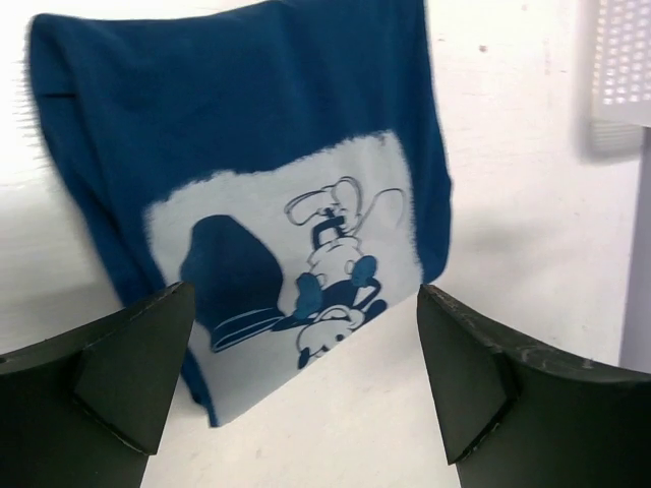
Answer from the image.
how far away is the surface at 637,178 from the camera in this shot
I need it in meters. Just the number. 0.58
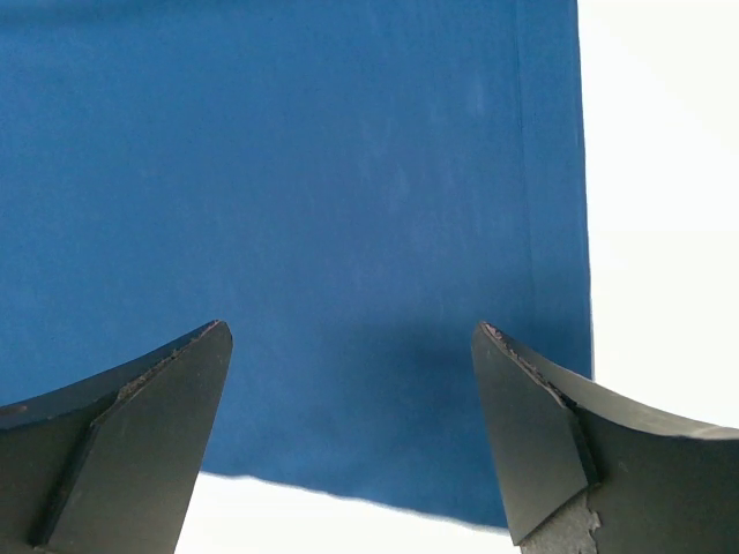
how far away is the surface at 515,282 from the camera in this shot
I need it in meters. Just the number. 0.22
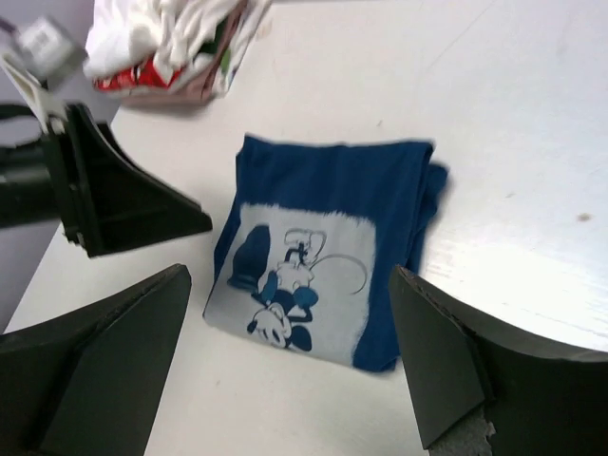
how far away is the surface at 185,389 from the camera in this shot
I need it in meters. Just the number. 0.42
